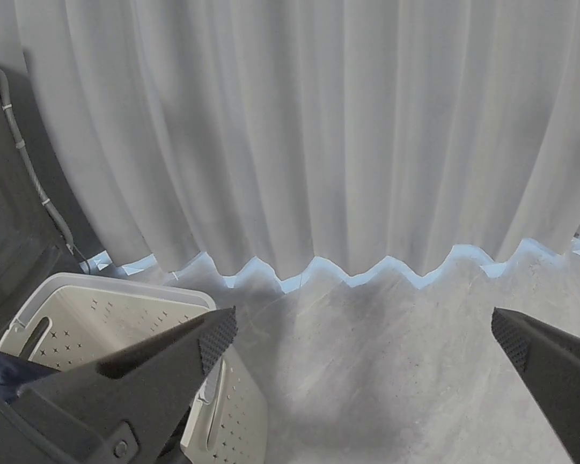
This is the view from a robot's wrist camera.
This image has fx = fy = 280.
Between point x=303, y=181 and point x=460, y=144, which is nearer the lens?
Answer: point x=460, y=144
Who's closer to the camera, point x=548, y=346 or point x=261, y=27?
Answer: point x=548, y=346
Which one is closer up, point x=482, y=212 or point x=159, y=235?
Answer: point x=482, y=212
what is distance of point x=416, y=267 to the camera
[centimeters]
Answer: 73.9
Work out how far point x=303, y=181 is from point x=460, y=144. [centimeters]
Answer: 36.2
